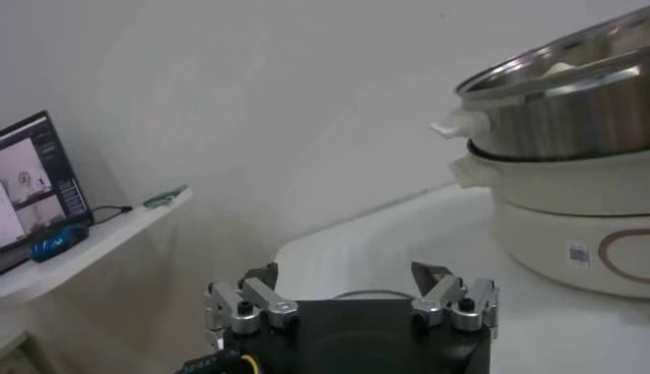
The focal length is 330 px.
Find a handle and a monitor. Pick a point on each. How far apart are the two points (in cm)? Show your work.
Handle: at (465, 124), depth ≈ 34.1 cm
Monitor: at (42, 195), depth ≈ 71.0 cm
Offset across the image ≈ 76.1 cm
Depth offset = 71.0 - 34.1 = 36.9 cm
Straight-line distance = √(offset across the image² + depth offset²) = √(76.1² + 36.9²) = 84.6 cm
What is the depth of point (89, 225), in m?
0.701
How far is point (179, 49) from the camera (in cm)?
68.3
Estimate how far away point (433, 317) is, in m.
0.152
